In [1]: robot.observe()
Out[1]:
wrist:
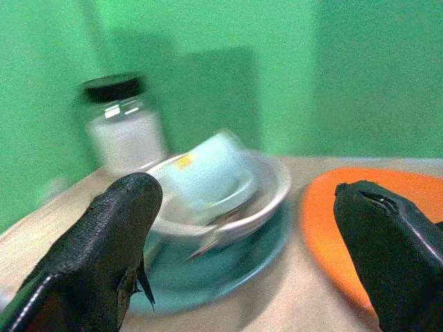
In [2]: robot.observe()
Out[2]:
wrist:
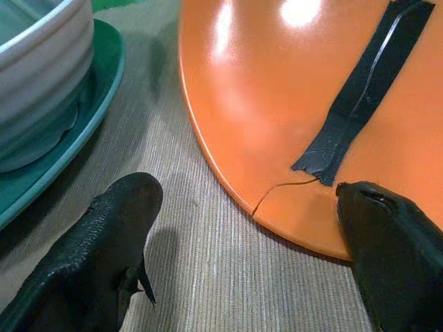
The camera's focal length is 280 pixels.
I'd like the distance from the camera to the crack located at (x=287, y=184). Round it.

4 inches

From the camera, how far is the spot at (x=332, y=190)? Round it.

4 inches

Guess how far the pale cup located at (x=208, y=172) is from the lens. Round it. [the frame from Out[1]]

10 inches

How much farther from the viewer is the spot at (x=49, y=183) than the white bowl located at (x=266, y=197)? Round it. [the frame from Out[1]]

5 inches

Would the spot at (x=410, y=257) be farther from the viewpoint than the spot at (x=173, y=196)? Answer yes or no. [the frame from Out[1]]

No

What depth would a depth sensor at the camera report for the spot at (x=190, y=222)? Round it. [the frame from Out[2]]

5 inches

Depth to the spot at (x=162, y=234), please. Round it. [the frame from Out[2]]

4 inches

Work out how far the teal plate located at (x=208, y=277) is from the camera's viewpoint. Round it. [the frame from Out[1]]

10 inches

